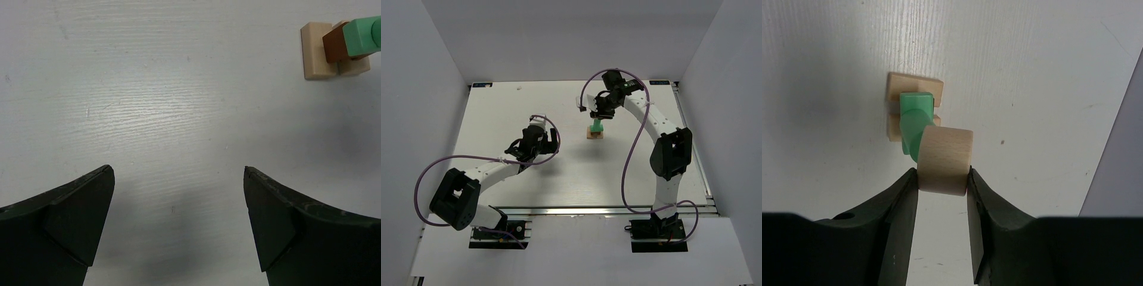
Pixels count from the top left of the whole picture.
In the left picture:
How far is it from the fingertips to the dark brown block at 335,46 (mm)? Answer in JSON.
Answer:
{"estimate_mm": 220}
